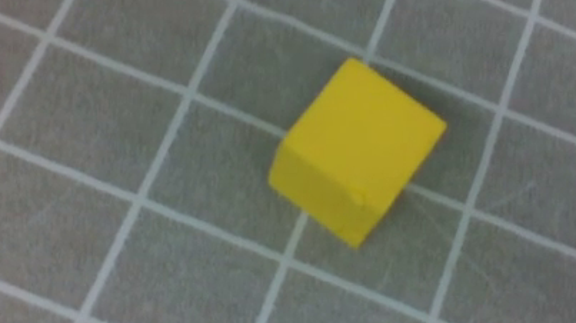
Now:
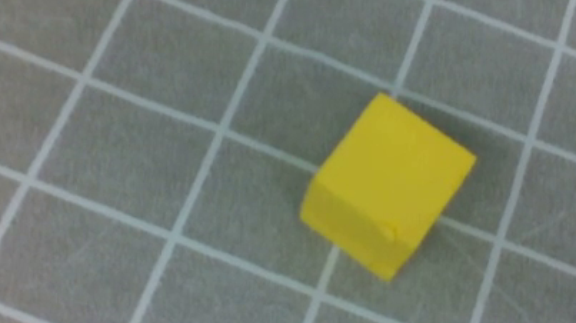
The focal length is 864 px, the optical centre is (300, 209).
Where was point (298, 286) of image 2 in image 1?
[264, 251]
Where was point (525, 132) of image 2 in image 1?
[496, 101]
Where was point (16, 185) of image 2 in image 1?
out of view
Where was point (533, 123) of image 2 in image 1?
[505, 92]
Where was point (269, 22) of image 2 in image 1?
out of view
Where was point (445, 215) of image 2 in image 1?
[414, 182]
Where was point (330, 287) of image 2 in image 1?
[298, 253]
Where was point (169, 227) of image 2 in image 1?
[134, 191]
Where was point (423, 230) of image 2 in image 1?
[392, 197]
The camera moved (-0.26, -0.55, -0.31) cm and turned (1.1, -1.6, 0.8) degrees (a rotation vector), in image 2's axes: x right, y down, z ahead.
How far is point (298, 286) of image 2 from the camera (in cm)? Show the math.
Match in image 1: (264, 251)
Lens distortion: small
Without the rotation = (264, 251) rotated by (-1.1, 1.6, -0.8) degrees = (289, 268)
Parallax in y = 268 − 286 = -18 px
Pixels from centre = 268 − 209 = 59 px
Depth = (focal length × move down − pixels from centre × move ahead) / parallax = (864 × (-0.55) − 59 × (-0.31)) / (-18) = (-475.2 − (-18.29)) / (-18) = -456.91 / (-18) = 25.4 cm
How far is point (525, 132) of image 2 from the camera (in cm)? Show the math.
Match in image 1: (496, 101)
Lens distortion: small
Without the rotation = (496, 101) rotated by (-1.1, 1.6, -0.8) degrees = (520, 114)
Parallax in y = 114 − 132 = -18 px
Pixels from centre = 114 − 209 = -95 px
Depth = (focal length × move down − pixels from centre × move ahead) / parallax = (864 × (-0.55) − (-95) × (-0.31)) / (-18) = (-475.2 − 29.45) / (-18) = -504.65 / (-18) = 28.0 cm
